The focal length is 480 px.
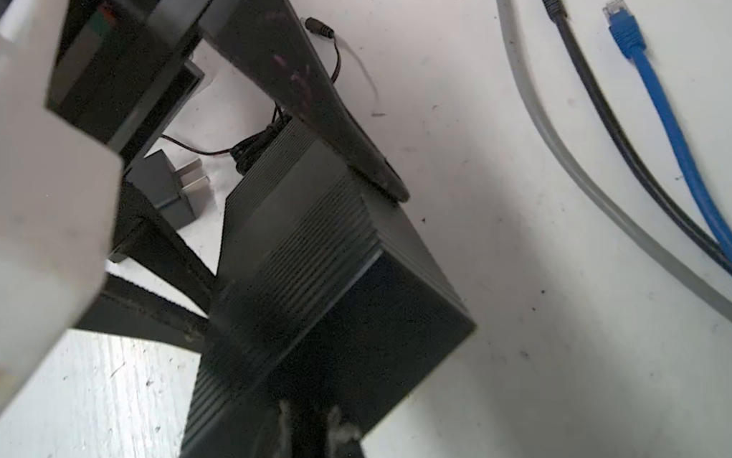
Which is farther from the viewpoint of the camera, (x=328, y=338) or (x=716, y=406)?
(x=716, y=406)

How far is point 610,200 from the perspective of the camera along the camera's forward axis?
9.85 inches

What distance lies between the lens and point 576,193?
10.12 inches

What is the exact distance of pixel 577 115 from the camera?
27.6cm

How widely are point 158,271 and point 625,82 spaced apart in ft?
0.865

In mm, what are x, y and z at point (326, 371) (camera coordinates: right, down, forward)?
(-9, 28, 108)

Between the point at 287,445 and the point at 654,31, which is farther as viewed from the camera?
the point at 654,31

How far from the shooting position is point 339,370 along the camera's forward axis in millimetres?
109

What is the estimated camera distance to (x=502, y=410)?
0.220 m

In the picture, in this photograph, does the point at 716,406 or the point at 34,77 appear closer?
the point at 34,77

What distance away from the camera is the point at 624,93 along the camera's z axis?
0.919 feet

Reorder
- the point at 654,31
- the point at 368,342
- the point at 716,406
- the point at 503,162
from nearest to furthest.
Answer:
the point at 368,342, the point at 716,406, the point at 503,162, the point at 654,31

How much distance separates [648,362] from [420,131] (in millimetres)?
142

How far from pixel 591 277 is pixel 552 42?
0.454ft

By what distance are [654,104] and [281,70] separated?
217 mm

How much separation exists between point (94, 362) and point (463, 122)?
0.226m

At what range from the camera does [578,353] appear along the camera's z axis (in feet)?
0.748

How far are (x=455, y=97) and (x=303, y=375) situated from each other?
214 millimetres

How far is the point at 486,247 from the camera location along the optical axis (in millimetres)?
248

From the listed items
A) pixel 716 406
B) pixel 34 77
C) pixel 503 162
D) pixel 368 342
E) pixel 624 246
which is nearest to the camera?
pixel 34 77

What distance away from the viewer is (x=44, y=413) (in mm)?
224

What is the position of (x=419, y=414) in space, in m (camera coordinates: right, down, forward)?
(0.021, 0.071, 0.220)

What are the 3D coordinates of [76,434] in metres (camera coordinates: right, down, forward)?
(-0.133, 0.087, 0.221)
